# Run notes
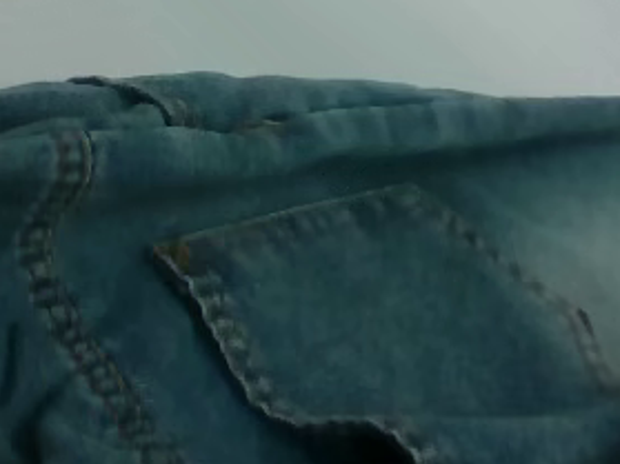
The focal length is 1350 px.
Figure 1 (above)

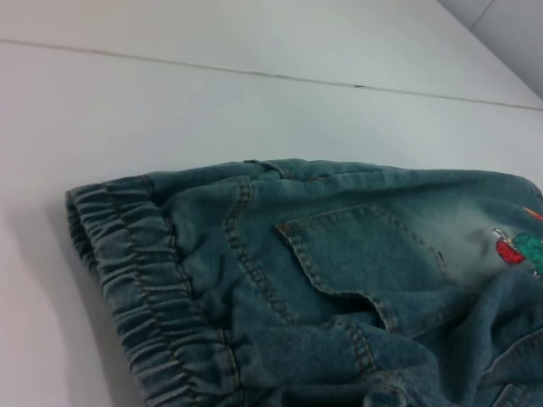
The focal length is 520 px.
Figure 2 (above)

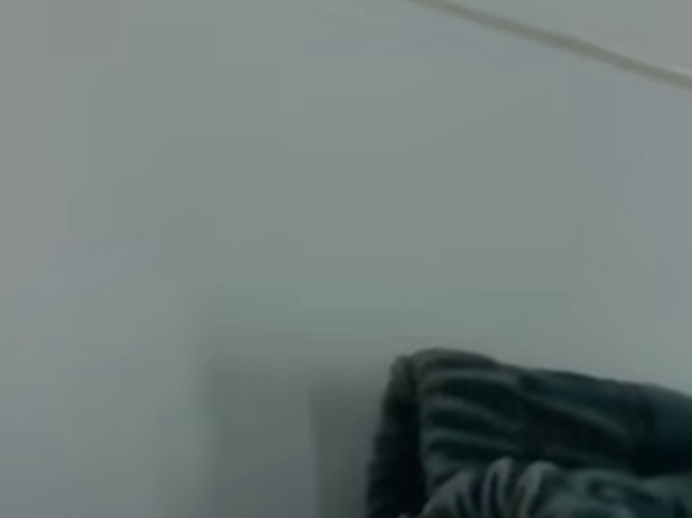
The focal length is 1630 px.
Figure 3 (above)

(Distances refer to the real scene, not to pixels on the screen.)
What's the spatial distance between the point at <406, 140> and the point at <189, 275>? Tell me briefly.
Best guess: 6.6 centimetres.
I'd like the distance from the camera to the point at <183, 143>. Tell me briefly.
The depth is 29.2 centimetres.
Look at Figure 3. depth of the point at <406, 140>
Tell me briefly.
I'd estimate 32.2 centimetres.
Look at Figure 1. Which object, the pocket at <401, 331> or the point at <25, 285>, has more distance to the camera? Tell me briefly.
The pocket at <401, 331> is deeper.
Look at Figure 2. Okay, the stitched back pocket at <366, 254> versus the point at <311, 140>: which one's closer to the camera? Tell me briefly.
Looks like the stitched back pocket at <366, 254>.
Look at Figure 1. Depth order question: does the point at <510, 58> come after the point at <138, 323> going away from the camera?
yes
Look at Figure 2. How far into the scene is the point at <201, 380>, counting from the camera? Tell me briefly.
Roughly 23.5 centimetres.
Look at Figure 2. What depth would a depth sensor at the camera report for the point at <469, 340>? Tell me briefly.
The camera is 29.7 centimetres from the point at <469, 340>.
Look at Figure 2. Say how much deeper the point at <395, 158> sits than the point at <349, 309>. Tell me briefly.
Something like 18.2 centimetres.
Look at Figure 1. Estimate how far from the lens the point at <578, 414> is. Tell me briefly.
It's 34.8 centimetres away.
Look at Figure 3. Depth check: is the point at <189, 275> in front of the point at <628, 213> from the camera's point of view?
yes
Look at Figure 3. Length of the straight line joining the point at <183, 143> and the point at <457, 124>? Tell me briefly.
Around 6.5 centimetres.
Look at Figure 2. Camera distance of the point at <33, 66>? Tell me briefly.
Around 33.8 centimetres.
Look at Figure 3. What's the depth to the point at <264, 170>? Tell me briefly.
The depth is 29.8 centimetres.
